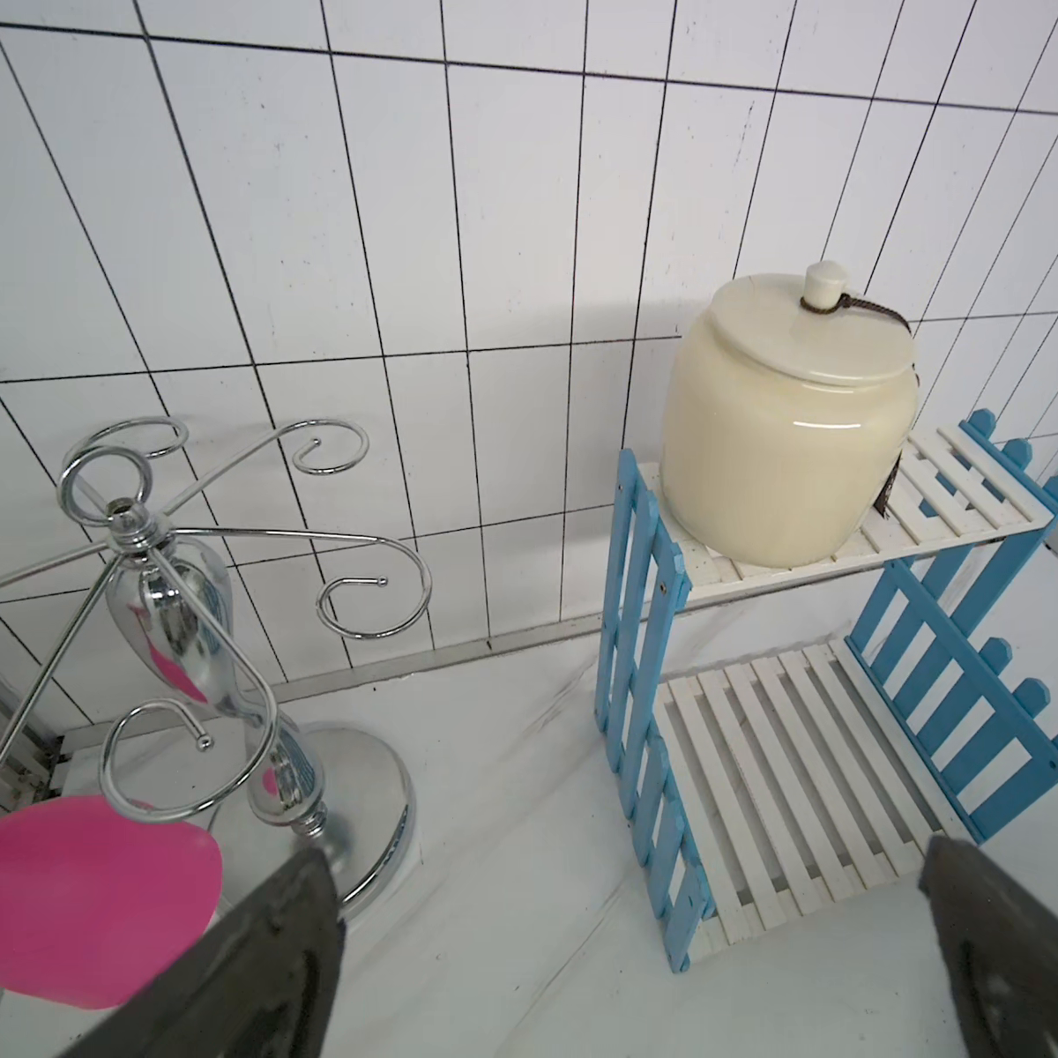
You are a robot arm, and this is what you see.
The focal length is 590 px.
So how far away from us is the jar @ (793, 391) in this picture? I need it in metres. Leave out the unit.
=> 0.259
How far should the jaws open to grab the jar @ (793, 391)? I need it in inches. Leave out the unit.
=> 4.5
